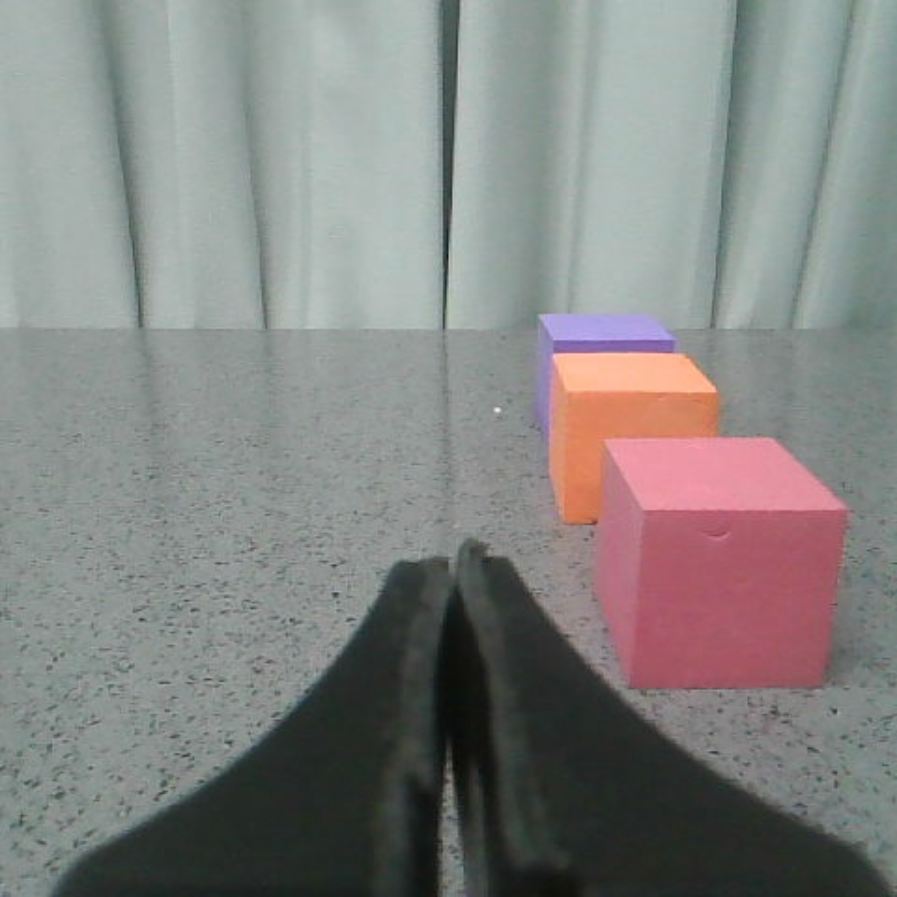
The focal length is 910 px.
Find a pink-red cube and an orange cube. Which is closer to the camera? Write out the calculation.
Pink-red cube: at (720, 533), depth ~ 26.5 cm
Orange cube: at (608, 393), depth ~ 37.4 cm
Depths: 26.5 < 37.4
Closer: pink-red cube
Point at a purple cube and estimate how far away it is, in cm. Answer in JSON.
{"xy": [563, 331], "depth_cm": 47.0}
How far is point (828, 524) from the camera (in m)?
0.263
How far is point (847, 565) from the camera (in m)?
0.355
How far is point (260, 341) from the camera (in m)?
0.698
